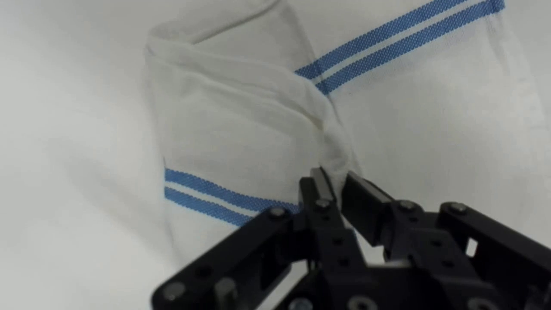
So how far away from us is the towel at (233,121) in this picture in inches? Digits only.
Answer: 8.7
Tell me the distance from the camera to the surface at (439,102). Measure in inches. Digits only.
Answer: 9.0
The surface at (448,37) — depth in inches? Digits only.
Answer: 8.7
